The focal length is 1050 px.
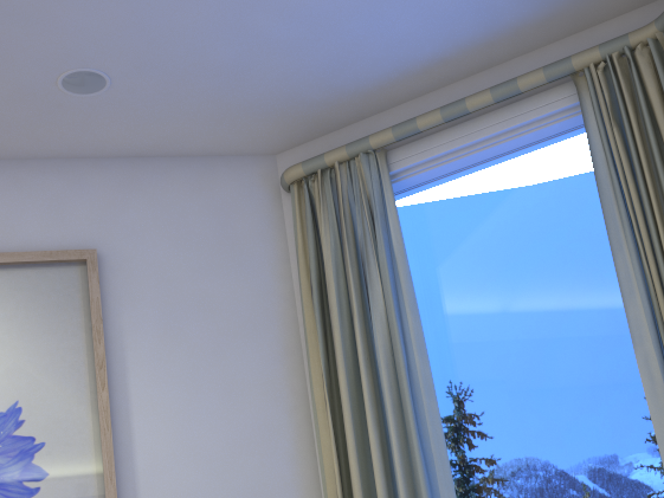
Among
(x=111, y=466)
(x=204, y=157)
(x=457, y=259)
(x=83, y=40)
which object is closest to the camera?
(x=83, y=40)

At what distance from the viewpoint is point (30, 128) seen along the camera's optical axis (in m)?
2.98

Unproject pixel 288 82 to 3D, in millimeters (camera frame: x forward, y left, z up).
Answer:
(2945, 120, 454)

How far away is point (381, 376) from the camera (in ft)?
9.33

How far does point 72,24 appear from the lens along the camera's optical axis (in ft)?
8.42

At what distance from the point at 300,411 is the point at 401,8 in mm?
1146

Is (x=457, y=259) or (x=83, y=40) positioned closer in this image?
(x=83, y=40)

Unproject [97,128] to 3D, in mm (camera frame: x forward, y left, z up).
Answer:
(3030, 666, 340)

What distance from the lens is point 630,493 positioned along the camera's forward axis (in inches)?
102

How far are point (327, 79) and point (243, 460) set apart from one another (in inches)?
42.9

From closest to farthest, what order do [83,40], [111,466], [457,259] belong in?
[83,40] < [111,466] < [457,259]

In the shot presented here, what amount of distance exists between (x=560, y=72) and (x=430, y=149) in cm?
42

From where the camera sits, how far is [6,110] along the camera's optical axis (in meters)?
2.88

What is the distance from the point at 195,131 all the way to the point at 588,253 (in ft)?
3.88

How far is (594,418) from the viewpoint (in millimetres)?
2688

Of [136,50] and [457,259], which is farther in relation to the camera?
[457,259]

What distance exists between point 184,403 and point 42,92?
3.03ft

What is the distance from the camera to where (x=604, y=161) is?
2749mm

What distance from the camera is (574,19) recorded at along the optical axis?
2.86 m

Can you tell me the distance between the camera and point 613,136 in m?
2.74

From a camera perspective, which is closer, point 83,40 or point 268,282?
point 83,40

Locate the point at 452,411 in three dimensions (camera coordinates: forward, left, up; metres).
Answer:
(2.89, -0.34, -0.45)

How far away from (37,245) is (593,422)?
1634 millimetres
